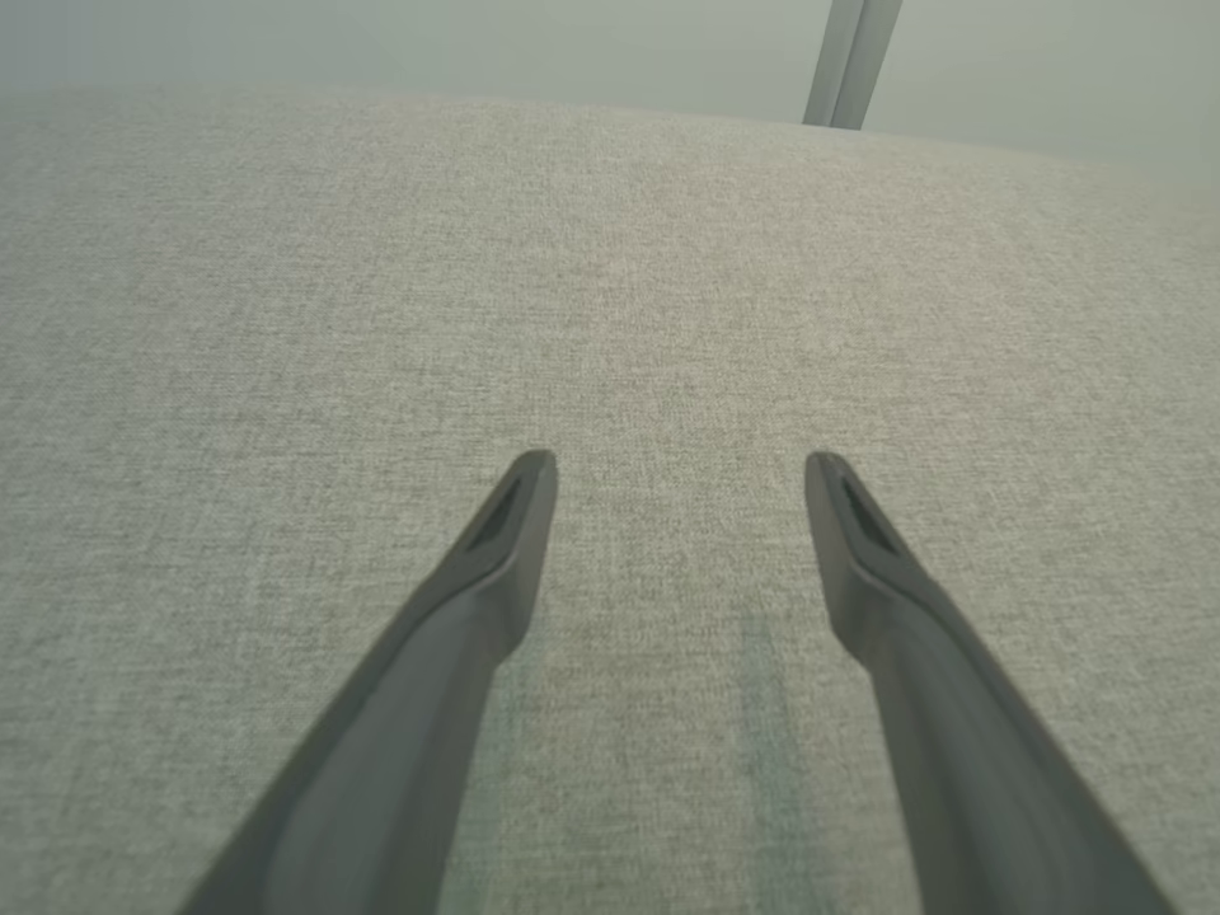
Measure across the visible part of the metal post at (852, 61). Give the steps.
True span ~ 6.6 cm
Opposite edges: (819, 53), (881, 69)
Span in pixels = sqrt((881 - 819)**2 + (69 - 53)**2) = 64 px
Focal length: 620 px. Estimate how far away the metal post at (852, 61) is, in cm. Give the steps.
Distance from the camera = focal length * true span / span in pixels = 620 * 6.6 / 64 = 63.9 cm
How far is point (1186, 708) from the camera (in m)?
0.13
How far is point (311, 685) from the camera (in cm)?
11.1
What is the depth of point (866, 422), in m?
0.17
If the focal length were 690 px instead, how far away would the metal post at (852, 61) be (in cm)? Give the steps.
Distance from the camera = focal length * true span / span in pixels = 690 * 6.6 / 64 = 71.2 cm
